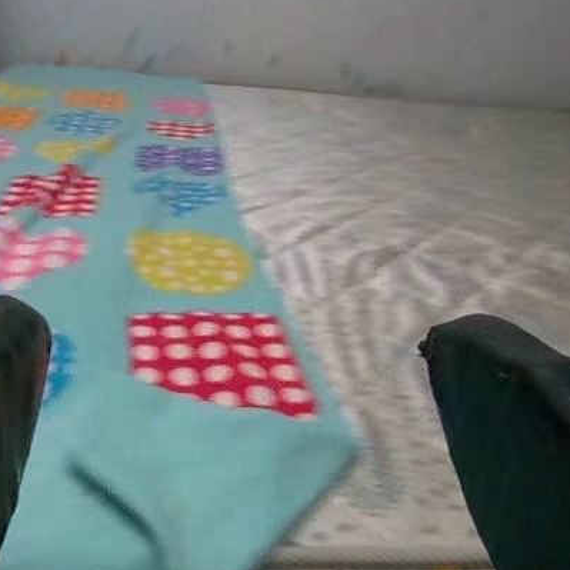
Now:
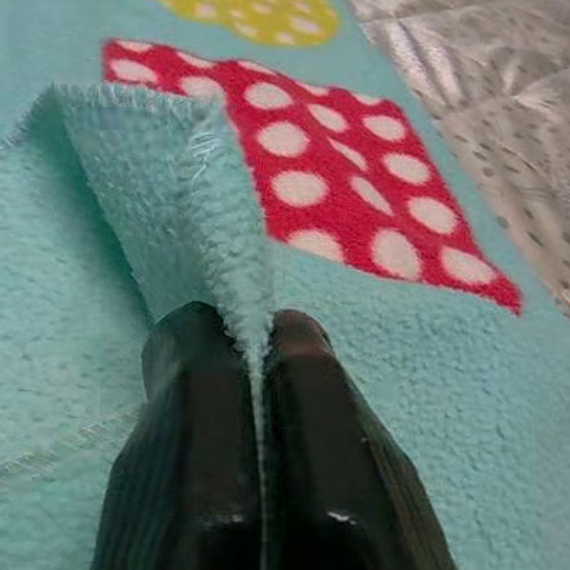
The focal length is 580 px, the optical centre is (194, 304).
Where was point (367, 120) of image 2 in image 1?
[259, 327]
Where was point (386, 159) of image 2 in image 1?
[265, 347]
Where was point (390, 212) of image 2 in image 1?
[261, 375]
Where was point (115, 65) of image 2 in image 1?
[131, 329]
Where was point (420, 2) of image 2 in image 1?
[311, 229]
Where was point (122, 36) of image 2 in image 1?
[134, 313]
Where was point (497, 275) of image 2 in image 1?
[312, 396]
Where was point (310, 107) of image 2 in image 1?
[228, 328]
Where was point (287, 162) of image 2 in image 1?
[213, 361]
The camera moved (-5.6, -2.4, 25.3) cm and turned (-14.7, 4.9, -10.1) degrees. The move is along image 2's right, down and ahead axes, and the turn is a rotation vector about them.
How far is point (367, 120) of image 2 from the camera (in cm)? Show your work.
Same point in image 1: (259, 327)
Lens distortion: small
Without the rotation = (259, 327) rotated by (14.7, -4.9, 10.1) degrees = (218, 184)
Parallax in x = 218 - 367 = -149 px
Pixels from centre = 218 - 194 = 24 px
Depth = (focal length * move right - pixels from centre * move ahead) / parallax = (580 * (-5.6) - 24 * 25.3) / (-149) = (-3248 - 607.2) / (-149) = -3855.2 / (-149) = 25.9 cm
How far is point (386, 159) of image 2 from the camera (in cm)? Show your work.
Same point in image 1: (265, 347)
Lens distortion: small
Without the rotation = (265, 347) rotated by (14.7, -4.9, 10.1) degrees = (220, 205)
Parallax in x = 220 - 386 = -166 px
Pixels from centre = 220 - 194 = 26 px
Depth = (focal length * move right - pixels from centre * move ahead) / parallax = (580 * (-5.6) - 26 * 25.3) / (-166) = (-3248 - 657.8) / (-166) = -3905.8 / (-166) = 23.5 cm
